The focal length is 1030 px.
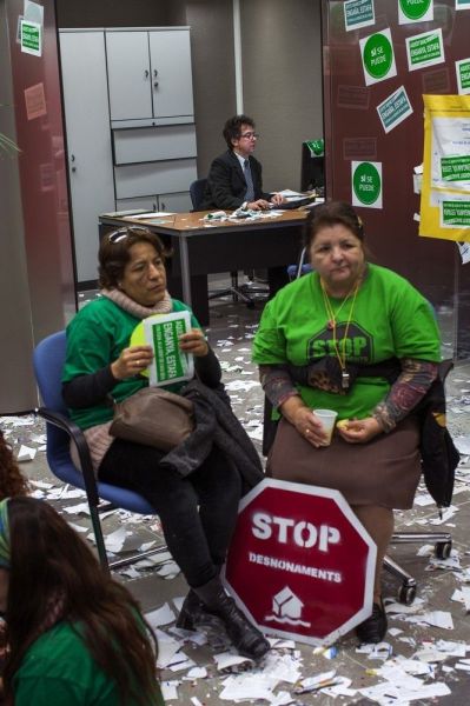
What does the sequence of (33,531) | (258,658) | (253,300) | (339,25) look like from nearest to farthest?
(33,531)
(258,658)
(339,25)
(253,300)

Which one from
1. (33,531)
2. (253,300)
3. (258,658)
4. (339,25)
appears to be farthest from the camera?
(253,300)

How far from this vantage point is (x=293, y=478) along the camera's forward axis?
3332mm

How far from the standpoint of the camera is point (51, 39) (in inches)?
214

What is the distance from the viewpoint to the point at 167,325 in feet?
10.7

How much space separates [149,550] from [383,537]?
106 centimetres

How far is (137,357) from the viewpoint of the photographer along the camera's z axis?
3209mm

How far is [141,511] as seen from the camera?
3205 mm

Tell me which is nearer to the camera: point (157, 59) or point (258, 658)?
point (258, 658)

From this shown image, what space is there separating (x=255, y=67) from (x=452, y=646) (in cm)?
786

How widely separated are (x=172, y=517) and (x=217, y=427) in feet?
1.14

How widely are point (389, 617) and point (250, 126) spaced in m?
5.60

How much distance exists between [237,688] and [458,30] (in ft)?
11.4

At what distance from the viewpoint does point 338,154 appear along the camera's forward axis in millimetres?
5770

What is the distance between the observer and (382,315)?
3285mm

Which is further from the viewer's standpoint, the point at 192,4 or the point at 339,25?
the point at 192,4

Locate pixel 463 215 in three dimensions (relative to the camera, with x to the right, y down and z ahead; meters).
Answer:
(1.13, -0.68, 5.10)

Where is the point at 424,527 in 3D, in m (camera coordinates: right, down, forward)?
(0.74, 0.68, 4.01)

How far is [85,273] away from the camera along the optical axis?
9562mm

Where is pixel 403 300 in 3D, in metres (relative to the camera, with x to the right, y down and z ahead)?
(0.53, -0.17, 3.28)

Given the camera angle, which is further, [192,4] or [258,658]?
[192,4]

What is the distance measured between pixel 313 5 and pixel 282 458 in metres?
7.19

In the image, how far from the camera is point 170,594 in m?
3.59
